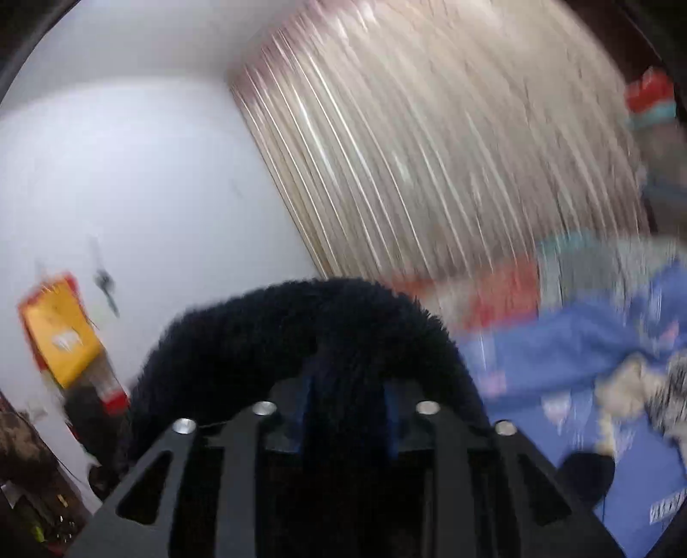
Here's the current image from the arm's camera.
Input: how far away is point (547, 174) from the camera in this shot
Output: It's roughly 0.82 meters from the lens.
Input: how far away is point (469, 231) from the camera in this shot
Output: It's roughly 1.15 meters from the lens.
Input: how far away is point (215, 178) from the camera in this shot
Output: It's roughly 1.41 meters from the lens.
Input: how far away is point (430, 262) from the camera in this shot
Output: It's roughly 1.33 meters from the lens.
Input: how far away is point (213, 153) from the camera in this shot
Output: It's roughly 1.43 meters from the lens.
